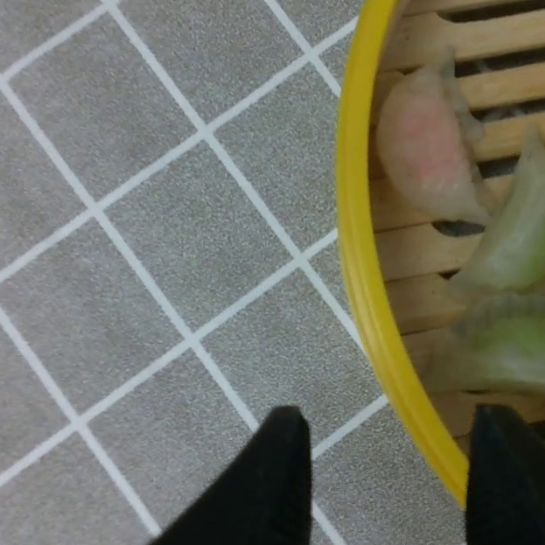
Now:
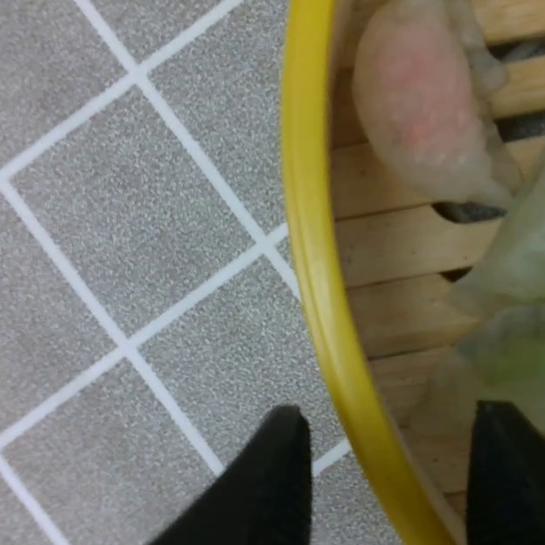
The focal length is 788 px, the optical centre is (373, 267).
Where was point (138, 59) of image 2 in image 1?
[206, 120]
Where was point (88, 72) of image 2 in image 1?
[168, 130]
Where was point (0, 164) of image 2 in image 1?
[96, 198]
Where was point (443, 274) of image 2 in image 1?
[440, 273]
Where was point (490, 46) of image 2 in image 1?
[472, 111]
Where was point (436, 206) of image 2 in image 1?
[435, 224]
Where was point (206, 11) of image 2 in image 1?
[258, 86]
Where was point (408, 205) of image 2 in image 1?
[415, 223]
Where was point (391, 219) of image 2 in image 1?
[403, 233]
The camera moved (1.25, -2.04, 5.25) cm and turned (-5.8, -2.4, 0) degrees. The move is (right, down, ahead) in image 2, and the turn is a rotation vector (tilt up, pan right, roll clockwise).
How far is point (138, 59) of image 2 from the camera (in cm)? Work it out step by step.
Match in image 1: (206, 120)
Lens distortion: small
Without the rotation = (206, 120) rotated by (5.8, 2.4, 0) degrees = (237, 37)
Parallax in x = 237 - 138 = 99 px
Pixels from centre = 237 - 373 = -136 px
Depth = (focal length * move right - pixels from centre * move ahead) / parallax = (788 * 1.25 - (-136) * 5.25) / 99 = (985 - (-714)) / 99 = 1699 / 99 = 17.2 cm
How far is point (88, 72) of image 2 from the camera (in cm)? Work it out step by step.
Match in image 1: (168, 130)
Lens distortion: small
Without the rotation = (168, 130) rotated by (5.8, 2.4, 0) degrees = (199, 48)
Parallax in x = 199 - 88 = 111 px
Pixels from centre = 199 - 373 = -174 px
Depth = (focal length * move right - pixels from centre * move ahead) / parallax = (788 * 1.25 - (-174) * 5.25) / 111 = (985 - (-913.5)) / 111 = 1898.5 / 111 = 17.1 cm
